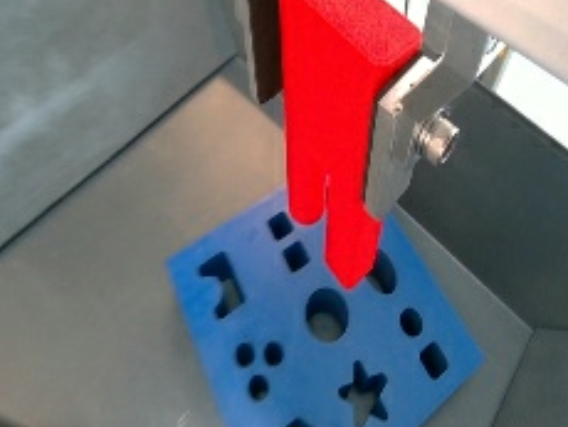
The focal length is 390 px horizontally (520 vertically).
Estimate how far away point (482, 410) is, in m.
0.391
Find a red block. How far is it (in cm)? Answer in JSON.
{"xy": [342, 40], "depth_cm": 11.0}
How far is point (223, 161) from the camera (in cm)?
51.0
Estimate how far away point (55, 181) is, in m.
0.468
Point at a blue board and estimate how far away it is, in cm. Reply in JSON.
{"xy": [314, 381], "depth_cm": 34.8}
